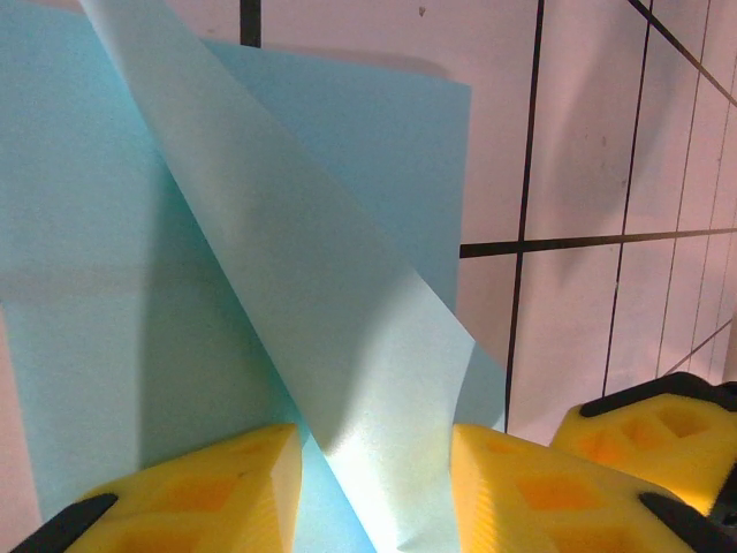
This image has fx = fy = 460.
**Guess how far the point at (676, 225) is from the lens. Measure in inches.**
11.3in

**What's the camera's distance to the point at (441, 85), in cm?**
11.3cm

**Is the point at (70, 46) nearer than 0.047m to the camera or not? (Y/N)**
N

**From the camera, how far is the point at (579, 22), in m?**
0.159m

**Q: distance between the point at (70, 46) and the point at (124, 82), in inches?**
0.3in

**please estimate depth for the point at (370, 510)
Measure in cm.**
10.0cm

